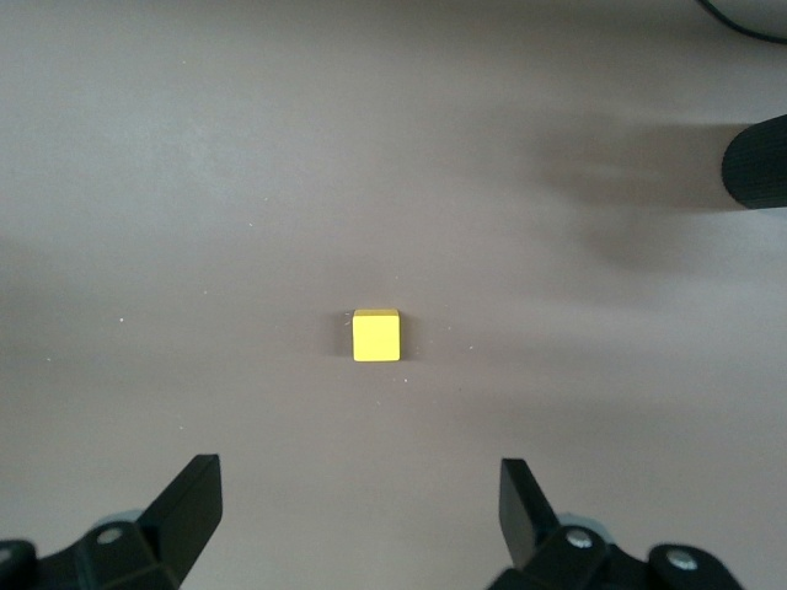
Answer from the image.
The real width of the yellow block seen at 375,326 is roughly 5 centimetres.
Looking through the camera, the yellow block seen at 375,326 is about 51 centimetres away.
